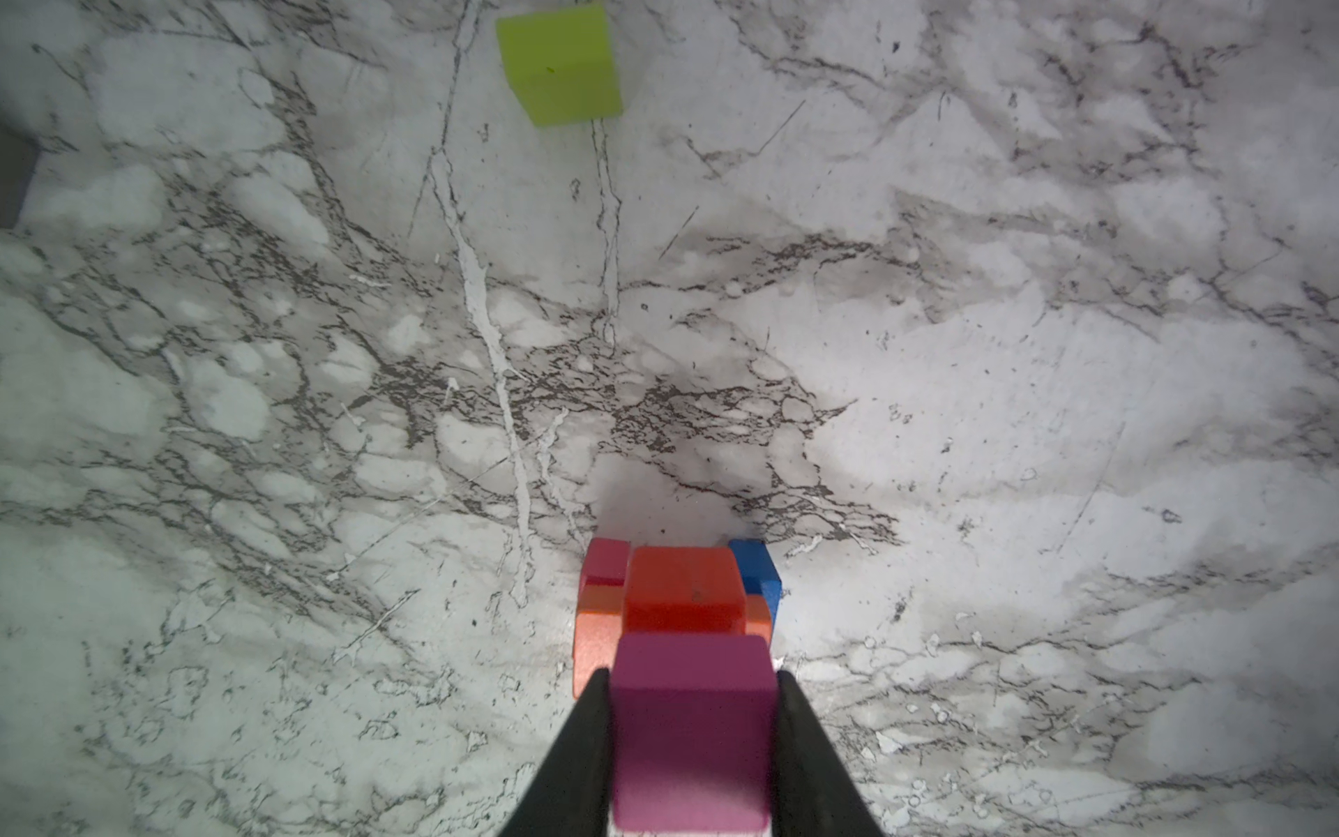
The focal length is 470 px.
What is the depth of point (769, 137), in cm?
16.2
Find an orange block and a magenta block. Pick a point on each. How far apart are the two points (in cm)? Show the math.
Orange block: at (685, 585), depth ≈ 11.5 cm
Magenta block: at (690, 684), depth ≈ 8.2 cm
Difference across the image ≈ 0.6 cm
Depth difference = 11.5 - 8.2 = 3.3 cm
Total distance = √(difference across the image² + depth difference²) = √(0.6² + 3.3²) = 3.4 cm
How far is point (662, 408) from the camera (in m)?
0.176
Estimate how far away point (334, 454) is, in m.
0.174
